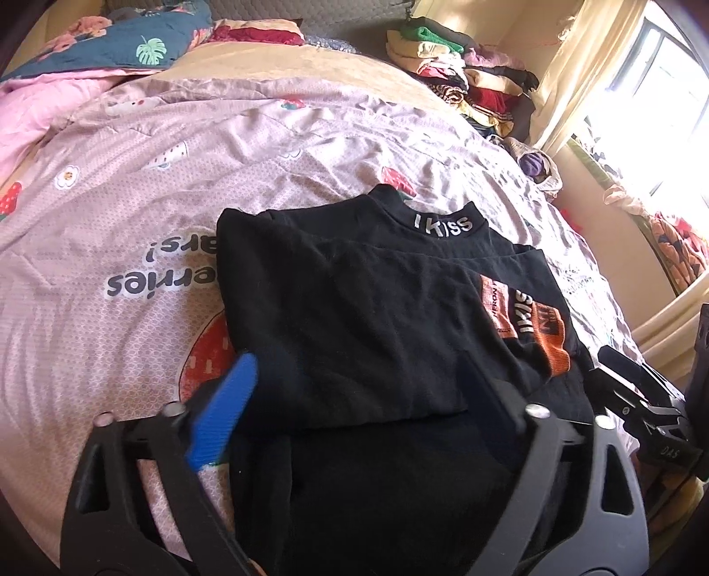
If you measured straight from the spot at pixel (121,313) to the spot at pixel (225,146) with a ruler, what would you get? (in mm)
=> 223
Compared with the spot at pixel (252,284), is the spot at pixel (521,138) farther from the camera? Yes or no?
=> Yes
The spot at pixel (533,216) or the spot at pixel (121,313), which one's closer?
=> spot at pixel (121,313)
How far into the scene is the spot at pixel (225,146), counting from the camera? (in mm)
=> 268
